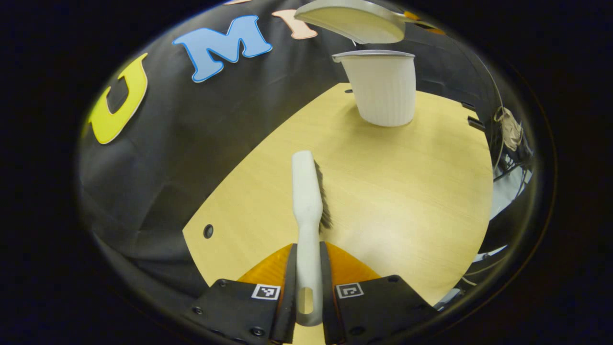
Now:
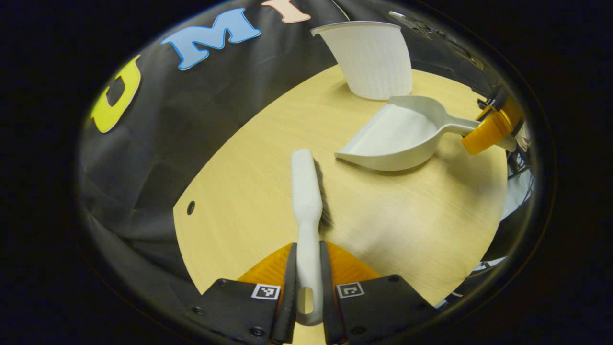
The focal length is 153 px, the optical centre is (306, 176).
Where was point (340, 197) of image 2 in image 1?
[381, 210]
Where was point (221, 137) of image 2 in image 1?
[233, 158]
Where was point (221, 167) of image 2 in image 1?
[241, 191]
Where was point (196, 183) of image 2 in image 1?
[208, 205]
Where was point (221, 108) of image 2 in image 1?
[234, 128]
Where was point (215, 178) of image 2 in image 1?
[236, 202]
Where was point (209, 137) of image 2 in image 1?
[221, 159]
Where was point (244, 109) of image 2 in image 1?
[256, 130]
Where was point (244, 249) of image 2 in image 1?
hidden
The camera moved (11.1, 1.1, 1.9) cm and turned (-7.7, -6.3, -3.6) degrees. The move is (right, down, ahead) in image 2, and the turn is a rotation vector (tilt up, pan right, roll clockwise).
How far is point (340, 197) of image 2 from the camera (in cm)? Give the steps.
In image 1: (381, 210)
Lens distortion: too large to triangulate
Estimated depth ≈ 22.4 cm
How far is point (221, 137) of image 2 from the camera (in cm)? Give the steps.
In image 1: (233, 158)
Lens distortion: too large to triangulate
Estimated depth ≈ 45.1 cm
